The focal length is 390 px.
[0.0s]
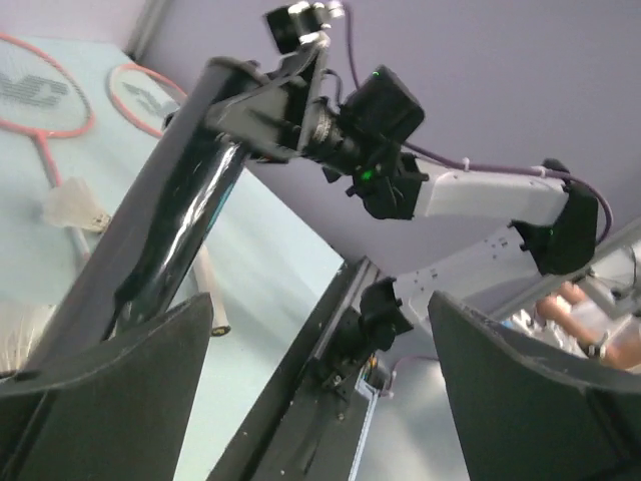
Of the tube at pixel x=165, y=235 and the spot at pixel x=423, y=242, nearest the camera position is the tube at pixel x=165, y=235.
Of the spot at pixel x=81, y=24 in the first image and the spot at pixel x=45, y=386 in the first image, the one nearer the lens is the spot at pixel x=45, y=386 in the first image.
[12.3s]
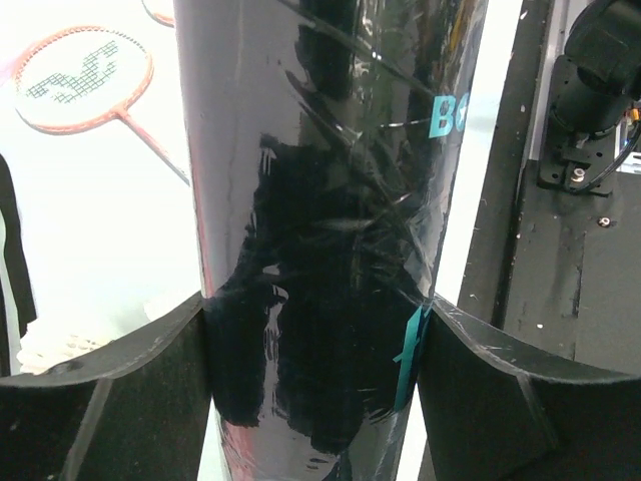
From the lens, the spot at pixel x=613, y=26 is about 31.6 cm away.
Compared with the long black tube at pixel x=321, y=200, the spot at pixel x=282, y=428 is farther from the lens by 2.6 cm.
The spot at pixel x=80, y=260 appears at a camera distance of 42.5 cm.
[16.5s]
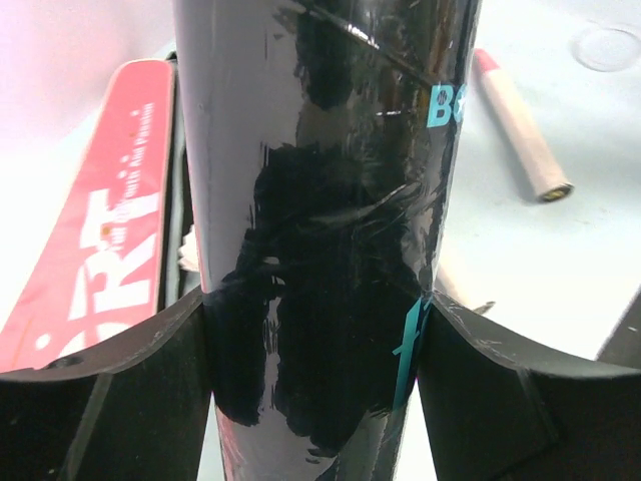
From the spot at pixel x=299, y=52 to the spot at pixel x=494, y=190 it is 35.6 cm.
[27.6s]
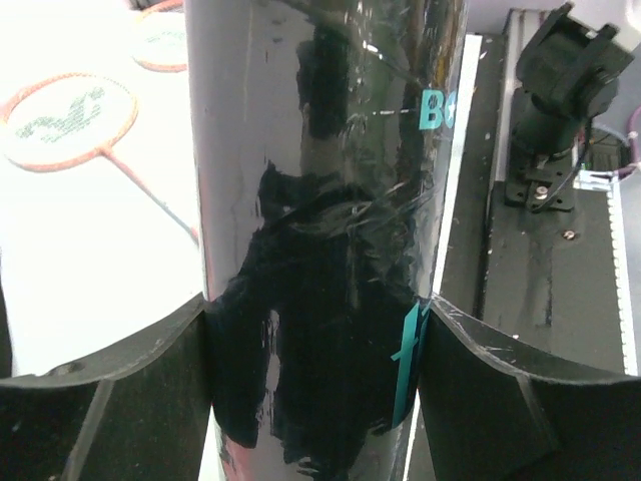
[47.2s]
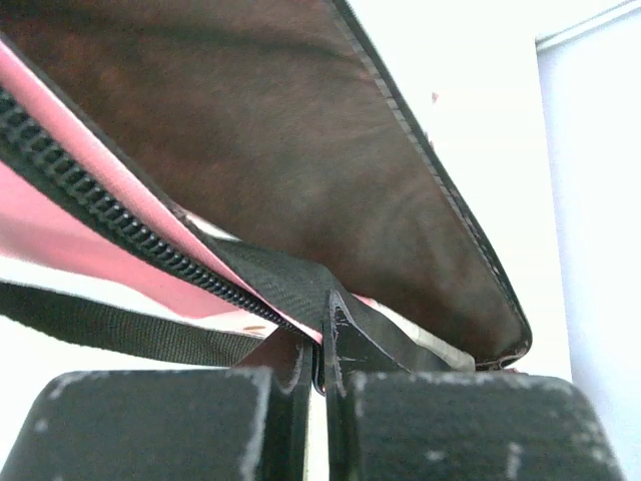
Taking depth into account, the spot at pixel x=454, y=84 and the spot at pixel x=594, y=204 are 42.0 cm apart.
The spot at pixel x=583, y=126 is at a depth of 74.1 cm.
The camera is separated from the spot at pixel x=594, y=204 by 73.0 cm.
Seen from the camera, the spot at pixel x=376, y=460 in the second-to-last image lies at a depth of 11.6 cm.
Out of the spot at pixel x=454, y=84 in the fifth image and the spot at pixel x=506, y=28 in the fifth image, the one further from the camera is the spot at pixel x=506, y=28 in the fifth image.
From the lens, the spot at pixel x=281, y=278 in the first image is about 68.8 cm away.
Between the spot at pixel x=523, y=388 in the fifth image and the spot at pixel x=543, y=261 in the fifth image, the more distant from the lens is the spot at pixel x=543, y=261 in the fifth image.
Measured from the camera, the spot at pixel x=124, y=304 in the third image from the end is 41.3 cm away.
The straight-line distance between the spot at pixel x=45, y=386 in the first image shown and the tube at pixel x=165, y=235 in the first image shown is 23.2 cm.
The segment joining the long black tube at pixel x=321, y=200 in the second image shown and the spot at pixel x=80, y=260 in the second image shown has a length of 43.4 cm.
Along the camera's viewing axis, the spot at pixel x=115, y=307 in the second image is 39.6 cm out.
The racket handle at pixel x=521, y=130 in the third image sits 38.6 cm from the camera.
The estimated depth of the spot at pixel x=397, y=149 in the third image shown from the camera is 8.4 cm.
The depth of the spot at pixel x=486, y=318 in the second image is 35.7 cm.
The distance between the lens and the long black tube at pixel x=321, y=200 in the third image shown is 8.6 cm.
